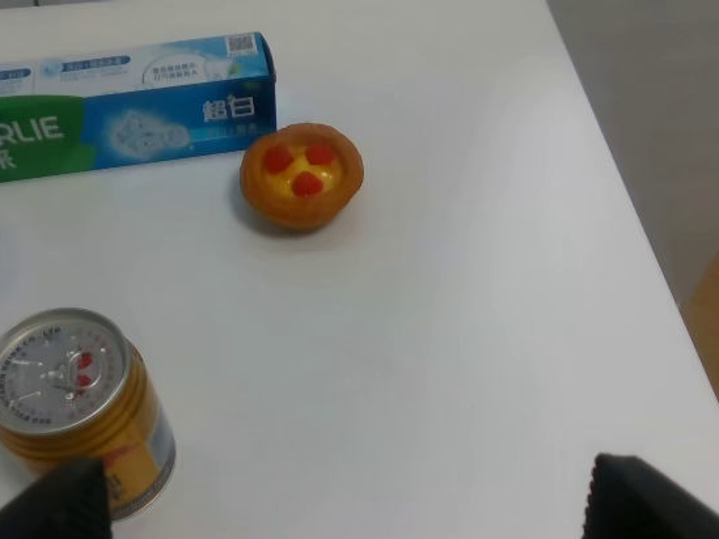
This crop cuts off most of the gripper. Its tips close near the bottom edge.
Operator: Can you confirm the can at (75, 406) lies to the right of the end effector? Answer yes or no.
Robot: no
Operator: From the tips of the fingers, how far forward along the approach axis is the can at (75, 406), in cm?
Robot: 18.4 centimetres
